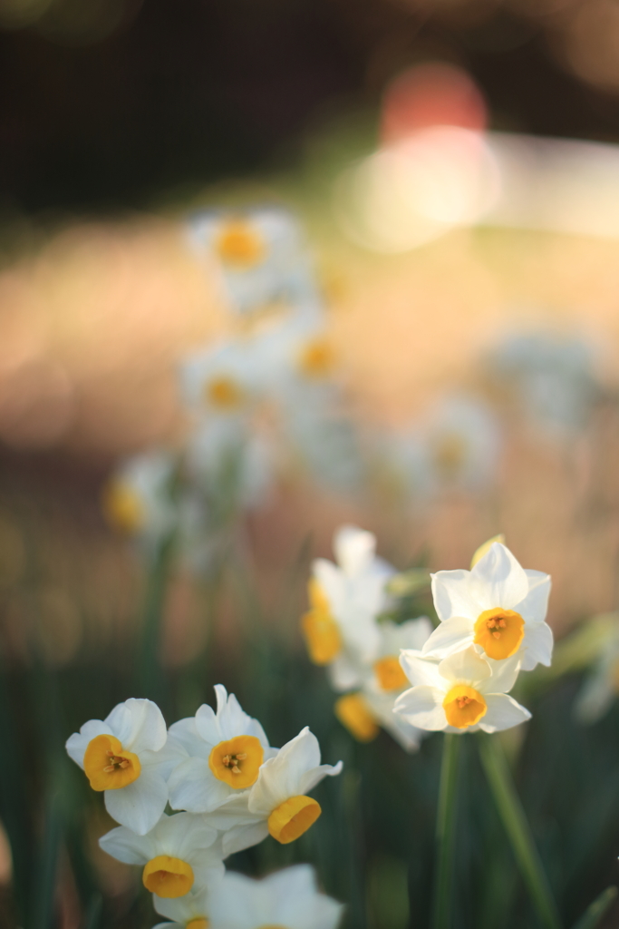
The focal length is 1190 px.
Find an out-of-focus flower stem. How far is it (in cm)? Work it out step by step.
Location: (155, 622)
Opposite edges: (148, 697), (162, 539)
Size in pixels = sqrt((162 - 148)**2 + (697 - 539)**2) = 159 px
Actual size ~ 5.3 cm
Depth = focal length * actual size / size in pixels = 1190 * 5.3 / 159 = 39.7 cm
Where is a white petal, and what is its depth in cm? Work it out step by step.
Location: (285, 773)
Opposite edges: (253, 812), (314, 736)
Size in pixels = sqrt((314 - 253)**2 + (812 - 736)**2) = 97 px
Actual size ~ 2.3 cm
Depth = focal length * actual size / size in pixels = 1190 * 2.3 / 97 = 28.2 cm
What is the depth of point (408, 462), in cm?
54.4
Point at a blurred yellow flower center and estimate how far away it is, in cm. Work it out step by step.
Location: (320, 627)
Opposite edges: (313, 578), (324, 663)
Size in pixels = sqrt((324 - 313)**2 + (663 - 578)**2) = 86 px
Actual size ~ 2.3 cm
Depth = focal length * actual size / size in pixels = 1190 * 2.3 / 86 = 31.8 cm
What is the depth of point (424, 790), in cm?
40.6
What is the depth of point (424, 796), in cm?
40.4
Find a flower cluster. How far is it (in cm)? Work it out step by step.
Location: (243, 395)
Opposite edges: (193, 565), (294, 220)
Size in pixels = sqrt((294 - 193)**2 + (565 - 220)**2) = 359 px
Actual size ~ 13.8 cm
Depth = focal length * actual size / size in pixels = 1190 * 13.8 / 359 = 45.7 cm
